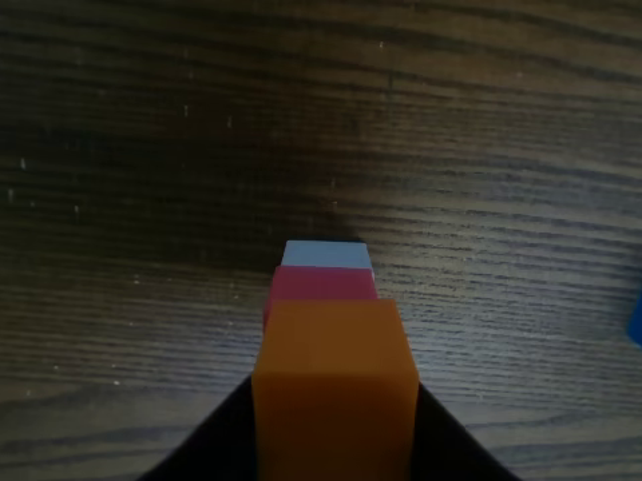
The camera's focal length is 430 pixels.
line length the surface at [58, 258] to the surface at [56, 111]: 4.7 centimetres
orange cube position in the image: [336, 388]
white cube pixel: [325, 254]
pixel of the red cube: [325, 283]
